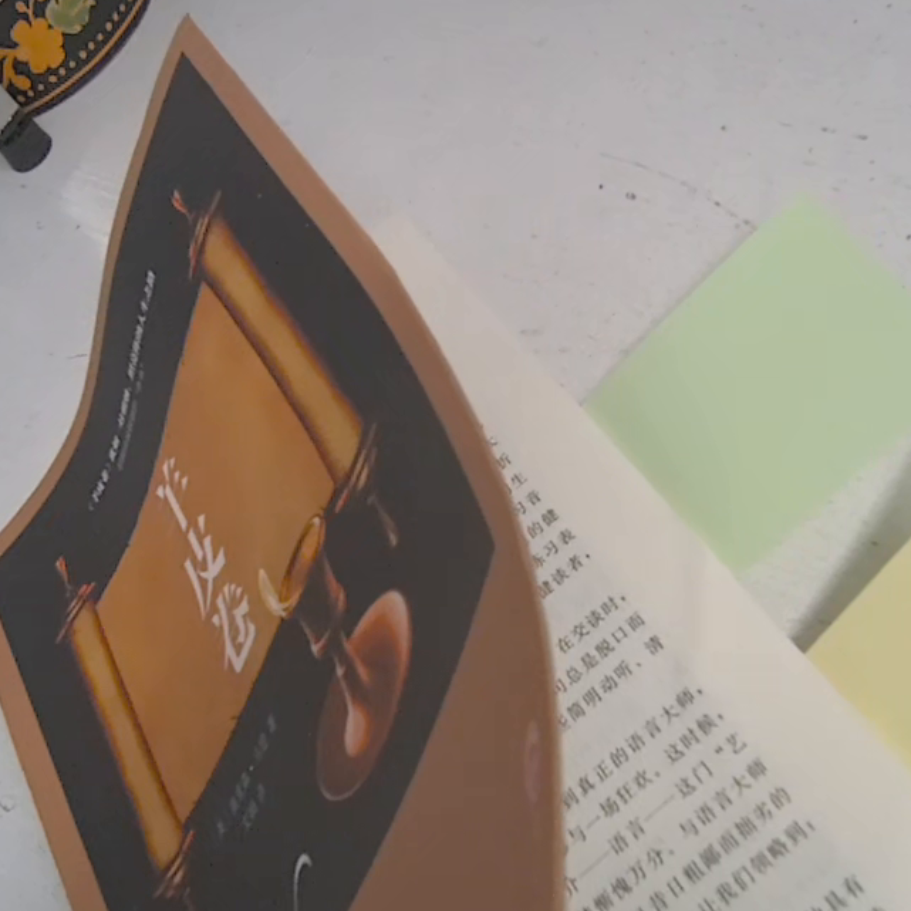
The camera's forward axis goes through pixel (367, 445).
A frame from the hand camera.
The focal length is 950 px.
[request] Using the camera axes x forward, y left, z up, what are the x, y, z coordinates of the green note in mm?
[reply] (202, -77, 21)
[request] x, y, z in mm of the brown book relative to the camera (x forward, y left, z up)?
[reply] (192, 30, -12)
